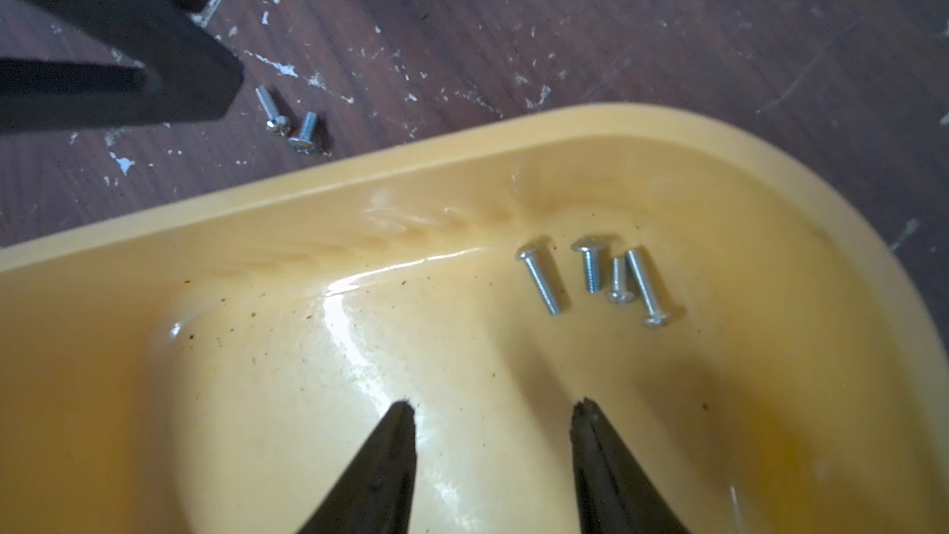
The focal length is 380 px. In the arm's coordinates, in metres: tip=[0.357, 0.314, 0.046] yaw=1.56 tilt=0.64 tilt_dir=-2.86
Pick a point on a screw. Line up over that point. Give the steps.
Screw: at (526, 254)
Where the gripper would land: (509, 389)
Error right in the image ≈ 0.007 m
Error up in the image ≈ 0.043 m
Image right, in the arm's axes = (cos(yaw), sin(yaw)) = (cos(1.56), sin(1.56)) = (0.011, 1.000)
Image up, in the arm's axes = (-sin(yaw), cos(yaw)) = (-1.000, 0.011)
Move = error right × image right + error up × image up = 0.007 × (0.011, 1.000) + 0.043 × (-1.000, 0.011) = (-0.043, 0.007) m
New position = tip + move = (0.357, 0.314) + (-0.043, 0.007) = (0.314, 0.321) m
Distance to move = √((-0.043)² + 0.007²) = 0.044 m
Lined up to begin with (within 0.02 m)? 0.044 ≥ 0.02, so no
